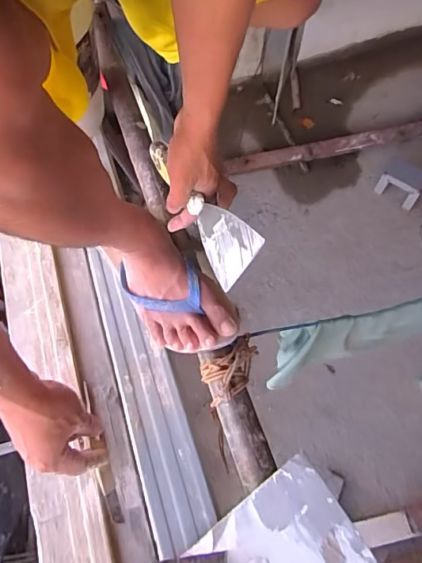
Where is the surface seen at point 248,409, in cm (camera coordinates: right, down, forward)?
(4.8, 16.2, 60.2)

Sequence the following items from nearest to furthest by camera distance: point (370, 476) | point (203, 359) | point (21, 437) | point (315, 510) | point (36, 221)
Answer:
point (36, 221) → point (21, 437) → point (315, 510) → point (203, 359) → point (370, 476)

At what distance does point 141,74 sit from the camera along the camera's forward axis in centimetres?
105.0

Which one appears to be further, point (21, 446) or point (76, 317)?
point (76, 317)

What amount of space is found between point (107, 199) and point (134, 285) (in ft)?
0.629

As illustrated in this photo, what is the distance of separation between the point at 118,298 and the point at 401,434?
83.00 inches

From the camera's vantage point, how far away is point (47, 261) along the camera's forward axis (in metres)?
0.700

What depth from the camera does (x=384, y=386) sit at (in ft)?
7.937

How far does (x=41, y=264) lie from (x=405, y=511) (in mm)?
2070

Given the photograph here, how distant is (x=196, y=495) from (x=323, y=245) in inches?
83.66

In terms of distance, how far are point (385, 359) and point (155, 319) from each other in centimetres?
209.8

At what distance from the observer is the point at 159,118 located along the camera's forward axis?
113.2 cm

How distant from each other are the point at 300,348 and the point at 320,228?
5.985 feet

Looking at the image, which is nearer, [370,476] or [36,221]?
[36,221]

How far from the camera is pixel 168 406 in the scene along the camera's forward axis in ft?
2.052

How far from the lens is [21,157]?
11.33 inches

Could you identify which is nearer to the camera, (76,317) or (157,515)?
(157,515)

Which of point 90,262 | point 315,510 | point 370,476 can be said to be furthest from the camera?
point 370,476

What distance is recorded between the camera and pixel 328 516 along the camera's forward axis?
54.7 centimetres

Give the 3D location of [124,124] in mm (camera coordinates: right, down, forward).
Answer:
(-161, -292, 792)

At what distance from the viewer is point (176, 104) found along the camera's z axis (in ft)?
3.878

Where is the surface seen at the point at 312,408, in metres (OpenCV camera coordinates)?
(0.507, 0.625, 2.335)

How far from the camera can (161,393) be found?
0.632 metres
